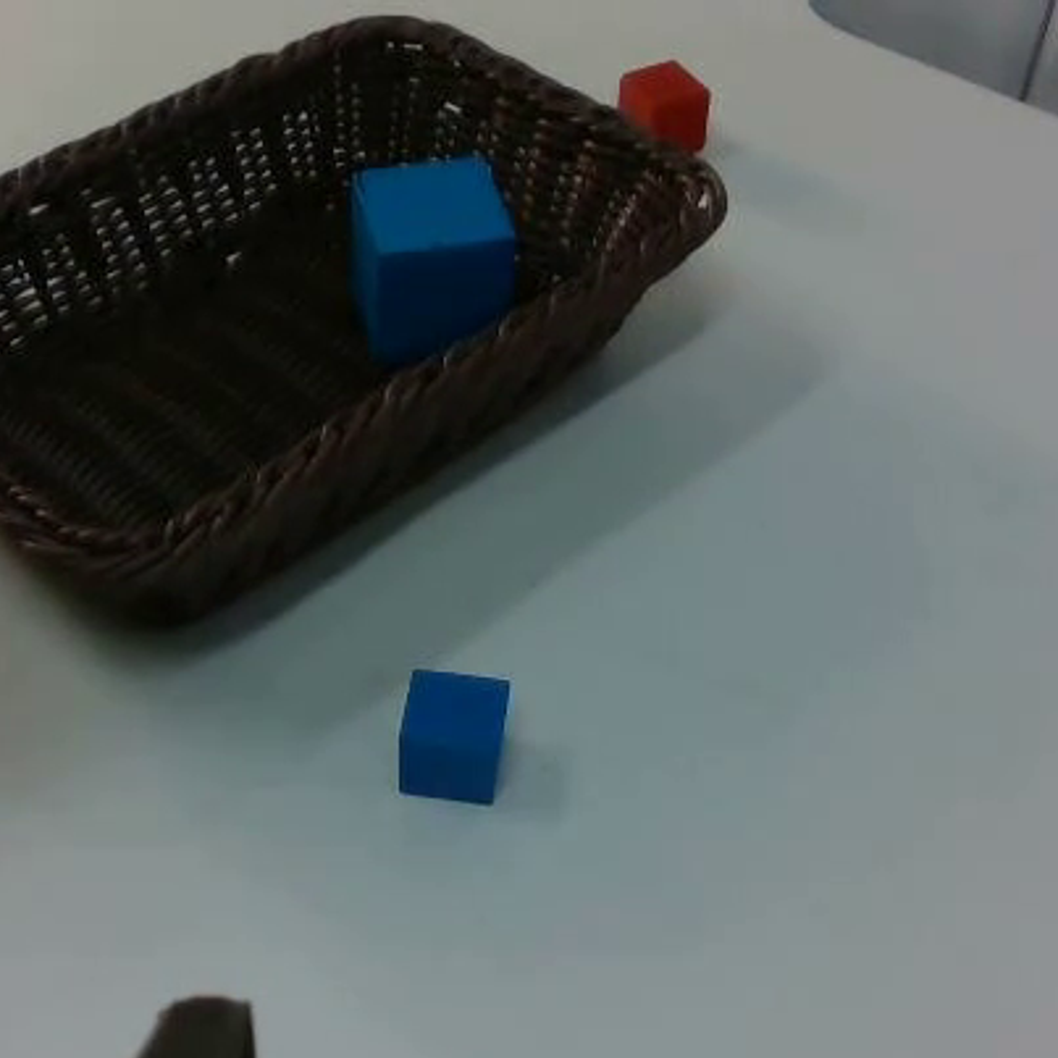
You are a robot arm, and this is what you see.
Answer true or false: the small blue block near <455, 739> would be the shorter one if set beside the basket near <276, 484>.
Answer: true
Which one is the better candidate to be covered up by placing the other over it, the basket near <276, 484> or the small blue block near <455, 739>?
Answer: the small blue block
